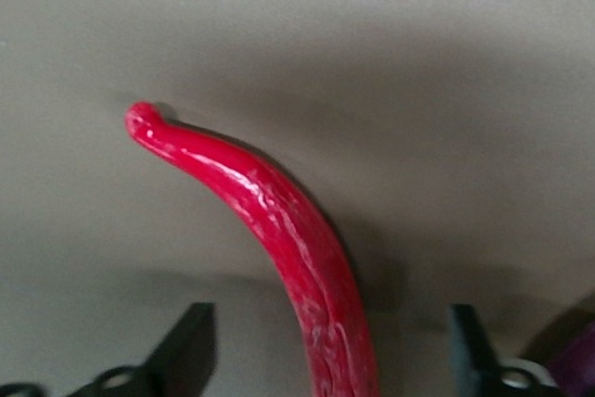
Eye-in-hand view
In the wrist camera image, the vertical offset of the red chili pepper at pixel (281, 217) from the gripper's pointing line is 0.040 meters up.
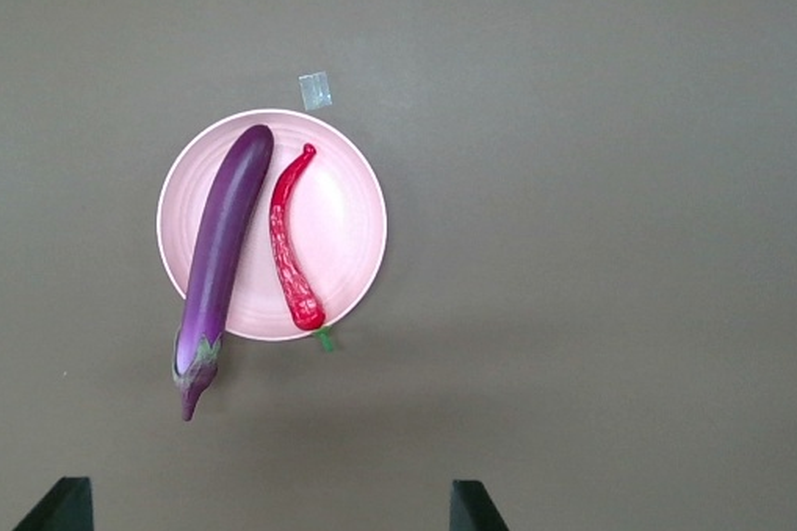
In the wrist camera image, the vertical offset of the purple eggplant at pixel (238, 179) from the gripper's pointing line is 0.102 meters up.
